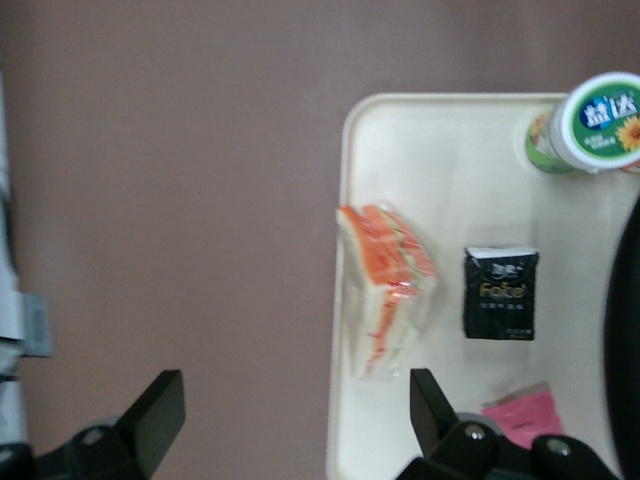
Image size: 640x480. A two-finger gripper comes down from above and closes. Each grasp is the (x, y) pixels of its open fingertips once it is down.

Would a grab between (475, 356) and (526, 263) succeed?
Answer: No

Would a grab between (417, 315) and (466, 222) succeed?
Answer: No

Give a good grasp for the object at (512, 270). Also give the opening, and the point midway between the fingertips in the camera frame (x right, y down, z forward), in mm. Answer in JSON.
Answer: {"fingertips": [[461, 333], [506, 237]], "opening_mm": 90, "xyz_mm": [134, 39, 322]}

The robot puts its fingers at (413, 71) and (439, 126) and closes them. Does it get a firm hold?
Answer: Yes

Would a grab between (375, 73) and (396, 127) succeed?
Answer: Yes

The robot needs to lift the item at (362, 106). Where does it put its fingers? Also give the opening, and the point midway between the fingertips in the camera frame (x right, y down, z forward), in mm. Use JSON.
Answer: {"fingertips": [[414, 114], [424, 82]], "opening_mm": 27, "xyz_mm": [79, -118, 320]}

